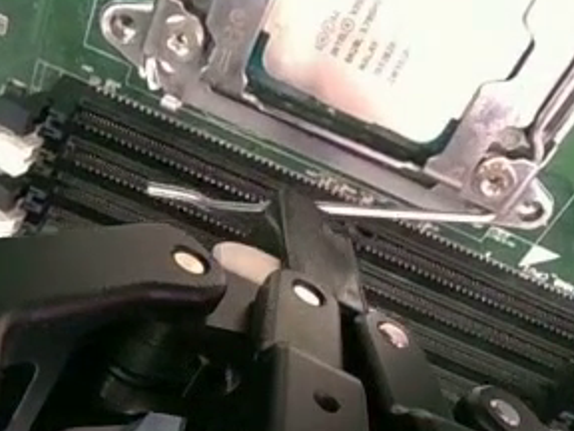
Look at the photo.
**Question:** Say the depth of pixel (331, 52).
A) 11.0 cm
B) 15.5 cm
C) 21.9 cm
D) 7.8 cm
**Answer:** B

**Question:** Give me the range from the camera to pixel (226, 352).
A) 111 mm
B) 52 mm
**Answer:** A

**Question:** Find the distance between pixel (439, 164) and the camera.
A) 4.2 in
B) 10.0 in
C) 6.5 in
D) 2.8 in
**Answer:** C

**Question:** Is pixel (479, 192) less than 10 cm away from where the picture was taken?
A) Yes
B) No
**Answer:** B

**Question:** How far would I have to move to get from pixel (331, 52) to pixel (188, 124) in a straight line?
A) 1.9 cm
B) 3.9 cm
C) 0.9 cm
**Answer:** B

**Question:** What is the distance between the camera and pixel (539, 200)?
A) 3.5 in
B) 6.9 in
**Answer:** B

